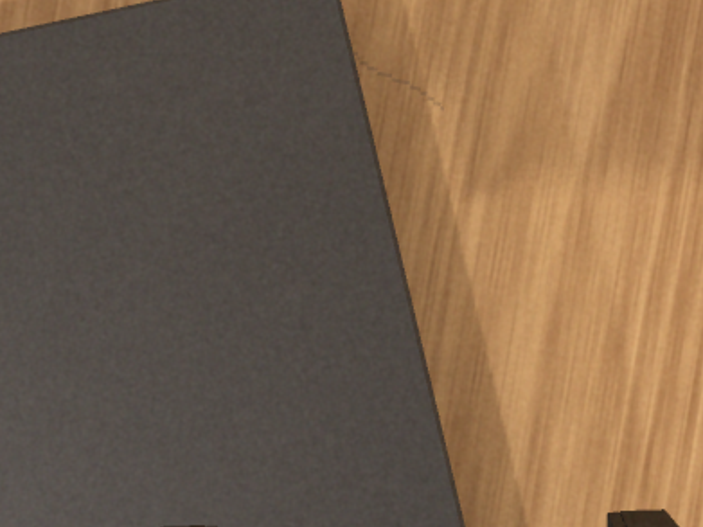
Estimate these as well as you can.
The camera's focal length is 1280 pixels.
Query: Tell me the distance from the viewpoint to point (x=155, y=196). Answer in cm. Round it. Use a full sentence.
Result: The z-distance from the camera to point (x=155, y=196) is 19 cm.
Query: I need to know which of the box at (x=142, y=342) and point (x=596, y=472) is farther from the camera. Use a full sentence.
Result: Between the box at (x=142, y=342) and point (x=596, y=472), the object deeper in the scene is point (x=596, y=472).
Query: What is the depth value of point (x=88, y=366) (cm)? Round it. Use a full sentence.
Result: From the lens, point (x=88, y=366) is about 19 cm away.
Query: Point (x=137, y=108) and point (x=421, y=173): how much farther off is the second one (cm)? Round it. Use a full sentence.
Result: Point (x=421, y=173) sits deeper in the scene than point (x=137, y=108), by 3 cm.
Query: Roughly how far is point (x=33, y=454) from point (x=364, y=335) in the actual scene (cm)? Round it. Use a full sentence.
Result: The direct distance between point (x=33, y=454) and point (x=364, y=335) works out to 5 cm.
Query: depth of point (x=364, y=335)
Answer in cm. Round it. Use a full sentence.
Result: The image puts point (x=364, y=335) at a depth of 19 cm.
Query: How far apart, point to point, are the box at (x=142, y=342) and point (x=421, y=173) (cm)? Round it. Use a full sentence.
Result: As the crow flies, the box at (x=142, y=342) to point (x=421, y=173) is 6 cm.
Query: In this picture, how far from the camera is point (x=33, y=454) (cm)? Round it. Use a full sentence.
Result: The depth at point (x=33, y=454) is 19 cm.
